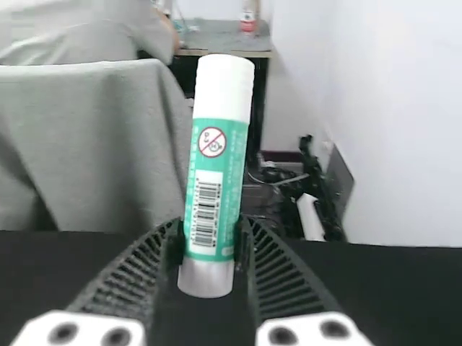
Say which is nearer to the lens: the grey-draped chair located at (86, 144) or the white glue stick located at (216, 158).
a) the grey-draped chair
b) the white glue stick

b)

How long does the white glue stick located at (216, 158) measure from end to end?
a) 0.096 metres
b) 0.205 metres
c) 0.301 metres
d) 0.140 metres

a)

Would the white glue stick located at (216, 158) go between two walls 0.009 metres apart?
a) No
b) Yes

a)

